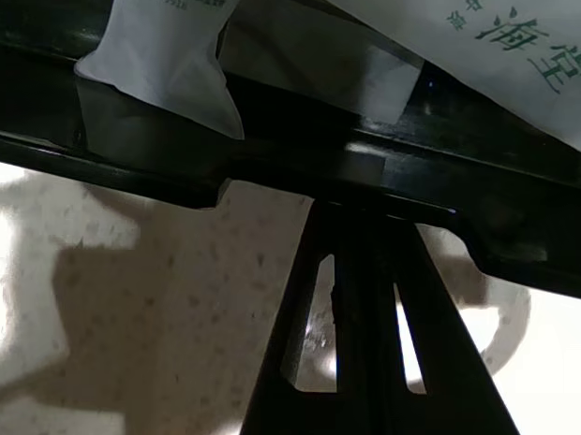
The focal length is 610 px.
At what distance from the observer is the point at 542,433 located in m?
0.183

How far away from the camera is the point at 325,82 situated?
0.135 m

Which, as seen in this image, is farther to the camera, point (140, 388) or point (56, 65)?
point (140, 388)

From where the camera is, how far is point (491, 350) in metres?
0.171

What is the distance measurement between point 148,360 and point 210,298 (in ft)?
0.095

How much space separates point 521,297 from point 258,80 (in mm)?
92

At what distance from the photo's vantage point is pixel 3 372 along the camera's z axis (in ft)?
0.592

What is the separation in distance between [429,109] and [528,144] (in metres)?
0.025

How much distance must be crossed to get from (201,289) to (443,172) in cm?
7.3

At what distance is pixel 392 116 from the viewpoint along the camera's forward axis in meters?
0.140

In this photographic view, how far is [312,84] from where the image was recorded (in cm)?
13.5

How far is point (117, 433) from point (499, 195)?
0.137 meters

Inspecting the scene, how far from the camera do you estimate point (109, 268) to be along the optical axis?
0.165 m

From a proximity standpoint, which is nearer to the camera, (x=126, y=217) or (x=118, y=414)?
(x=126, y=217)

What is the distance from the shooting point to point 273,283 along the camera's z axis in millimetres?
164

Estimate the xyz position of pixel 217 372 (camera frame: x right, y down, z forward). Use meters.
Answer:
(-0.021, 0.045, 0.178)

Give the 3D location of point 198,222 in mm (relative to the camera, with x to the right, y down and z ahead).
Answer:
(-24, 1, 157)

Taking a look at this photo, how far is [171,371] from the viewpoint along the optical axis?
17.8cm

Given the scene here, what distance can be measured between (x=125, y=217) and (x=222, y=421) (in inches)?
2.81

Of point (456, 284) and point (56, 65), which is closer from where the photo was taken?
point (56, 65)

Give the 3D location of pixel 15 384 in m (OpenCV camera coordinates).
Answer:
(-0.082, 0.050, 0.182)
